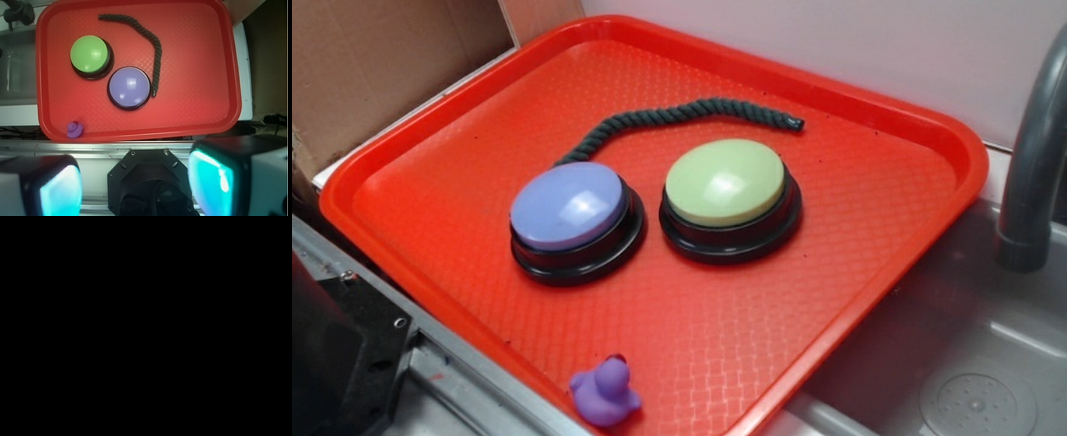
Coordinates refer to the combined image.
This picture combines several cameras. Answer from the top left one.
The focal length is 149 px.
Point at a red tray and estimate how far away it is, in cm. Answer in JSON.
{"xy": [135, 132], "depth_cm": 30.2}
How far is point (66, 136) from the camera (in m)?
0.303
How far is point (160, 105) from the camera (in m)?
0.312
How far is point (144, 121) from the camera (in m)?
0.311
